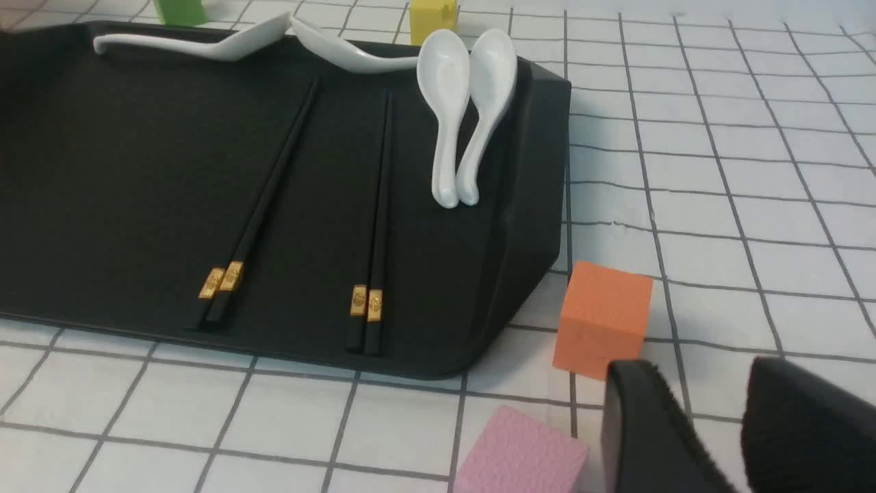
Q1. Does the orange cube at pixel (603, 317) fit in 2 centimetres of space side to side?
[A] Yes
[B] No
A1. B

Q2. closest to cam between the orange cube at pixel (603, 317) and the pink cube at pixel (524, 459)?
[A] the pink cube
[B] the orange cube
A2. A

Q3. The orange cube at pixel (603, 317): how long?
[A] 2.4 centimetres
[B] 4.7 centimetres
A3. B

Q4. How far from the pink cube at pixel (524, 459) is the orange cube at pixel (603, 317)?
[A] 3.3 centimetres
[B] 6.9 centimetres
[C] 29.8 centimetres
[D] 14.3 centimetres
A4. B

